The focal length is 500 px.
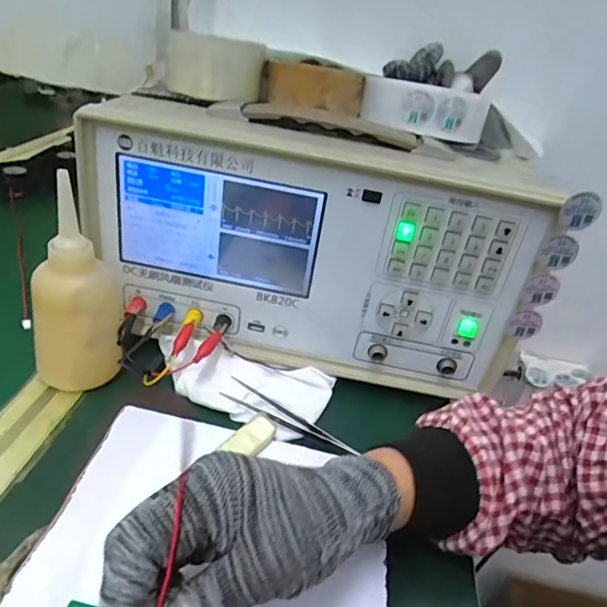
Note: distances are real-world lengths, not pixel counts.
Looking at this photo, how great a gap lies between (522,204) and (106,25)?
440 mm

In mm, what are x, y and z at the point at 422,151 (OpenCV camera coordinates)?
(91, -116, 382)

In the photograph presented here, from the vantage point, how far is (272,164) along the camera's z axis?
1.157ft

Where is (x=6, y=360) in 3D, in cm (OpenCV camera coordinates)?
(-32.8, 6.4, 55.2)

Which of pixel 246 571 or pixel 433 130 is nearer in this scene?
pixel 246 571

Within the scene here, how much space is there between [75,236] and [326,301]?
208mm

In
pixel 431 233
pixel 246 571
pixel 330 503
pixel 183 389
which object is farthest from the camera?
pixel 183 389

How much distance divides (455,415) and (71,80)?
52.5 centimetres

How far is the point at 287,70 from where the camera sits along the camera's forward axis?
15.83 inches

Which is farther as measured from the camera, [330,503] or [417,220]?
[417,220]

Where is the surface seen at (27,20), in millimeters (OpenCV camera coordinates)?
(-286, -294, 519)

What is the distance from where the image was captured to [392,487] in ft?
0.858

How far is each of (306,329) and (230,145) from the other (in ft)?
0.527

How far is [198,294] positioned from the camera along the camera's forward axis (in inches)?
16.46

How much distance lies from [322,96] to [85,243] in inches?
8.42

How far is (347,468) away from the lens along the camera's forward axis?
0.267 meters

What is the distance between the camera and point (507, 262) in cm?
36.7

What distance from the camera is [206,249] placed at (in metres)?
0.398

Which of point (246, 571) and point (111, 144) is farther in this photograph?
point (111, 144)

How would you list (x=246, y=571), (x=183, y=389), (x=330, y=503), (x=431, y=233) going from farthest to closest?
(x=183, y=389) > (x=431, y=233) > (x=330, y=503) > (x=246, y=571)

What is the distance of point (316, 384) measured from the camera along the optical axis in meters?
0.417

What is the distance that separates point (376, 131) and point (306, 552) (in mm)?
304

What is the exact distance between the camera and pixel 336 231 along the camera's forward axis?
0.388 meters
